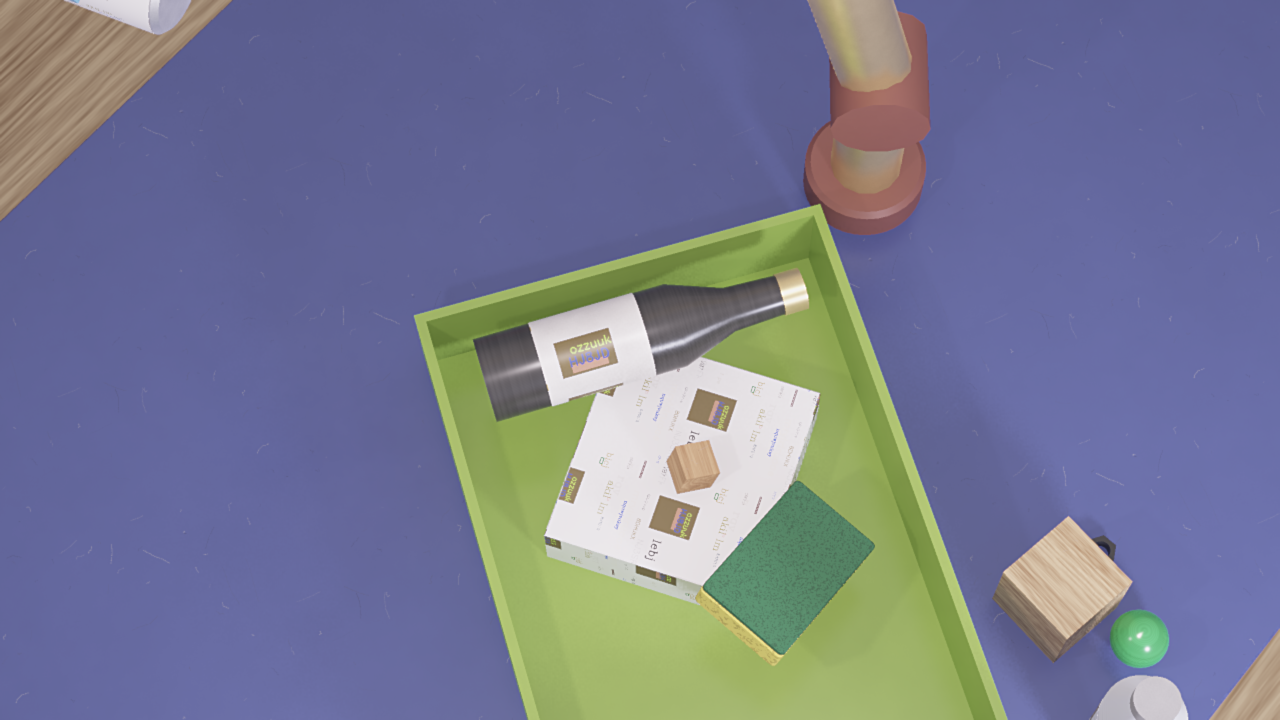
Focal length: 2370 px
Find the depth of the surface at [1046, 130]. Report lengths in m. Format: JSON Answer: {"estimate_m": 1.80}
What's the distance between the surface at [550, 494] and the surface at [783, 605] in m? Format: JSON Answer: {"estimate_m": 0.21}
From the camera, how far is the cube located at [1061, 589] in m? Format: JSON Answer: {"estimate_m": 1.59}
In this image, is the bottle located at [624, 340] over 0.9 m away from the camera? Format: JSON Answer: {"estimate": true}
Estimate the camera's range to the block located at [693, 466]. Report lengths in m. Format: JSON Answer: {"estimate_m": 1.61}
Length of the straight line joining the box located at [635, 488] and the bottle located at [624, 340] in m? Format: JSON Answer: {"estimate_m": 0.10}
